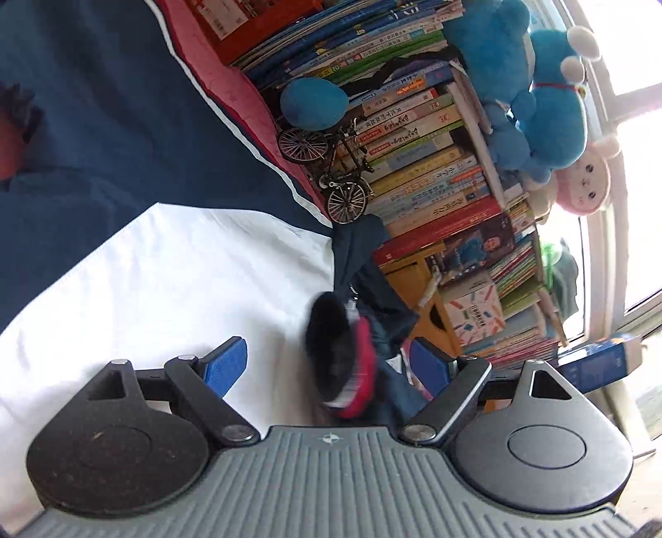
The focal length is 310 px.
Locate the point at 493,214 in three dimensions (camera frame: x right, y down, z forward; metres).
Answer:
(0.234, -0.076, 0.395)

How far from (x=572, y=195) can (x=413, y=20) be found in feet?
1.401

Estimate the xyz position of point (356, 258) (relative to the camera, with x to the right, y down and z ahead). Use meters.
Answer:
(0.026, -0.009, 0.306)

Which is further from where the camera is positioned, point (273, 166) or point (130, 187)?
point (273, 166)

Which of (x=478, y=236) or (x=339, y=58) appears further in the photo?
(x=478, y=236)

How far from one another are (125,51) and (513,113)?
46.8cm

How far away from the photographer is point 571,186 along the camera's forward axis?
0.431 m

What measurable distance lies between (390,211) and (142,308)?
0.392 meters

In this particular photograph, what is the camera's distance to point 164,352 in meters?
0.112

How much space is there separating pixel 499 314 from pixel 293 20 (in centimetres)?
54.2

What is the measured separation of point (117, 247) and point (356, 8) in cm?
35.4

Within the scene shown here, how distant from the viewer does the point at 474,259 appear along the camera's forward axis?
0.478 meters

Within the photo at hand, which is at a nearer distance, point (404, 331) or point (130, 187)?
point (130, 187)

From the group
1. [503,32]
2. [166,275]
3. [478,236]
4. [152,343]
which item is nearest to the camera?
[152,343]

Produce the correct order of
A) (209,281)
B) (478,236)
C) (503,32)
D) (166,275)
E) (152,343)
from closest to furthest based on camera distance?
(152,343), (166,275), (209,281), (503,32), (478,236)

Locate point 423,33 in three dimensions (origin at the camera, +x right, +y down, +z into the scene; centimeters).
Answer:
(11.4, -28.4, 28.4)

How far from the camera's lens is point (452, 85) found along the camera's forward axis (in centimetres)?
32.8

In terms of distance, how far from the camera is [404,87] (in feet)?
1.125

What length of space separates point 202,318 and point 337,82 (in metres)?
0.321

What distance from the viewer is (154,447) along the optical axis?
4.9 cm

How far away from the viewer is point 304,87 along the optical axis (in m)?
0.304

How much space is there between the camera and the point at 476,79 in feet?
1.072

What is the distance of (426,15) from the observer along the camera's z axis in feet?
0.852
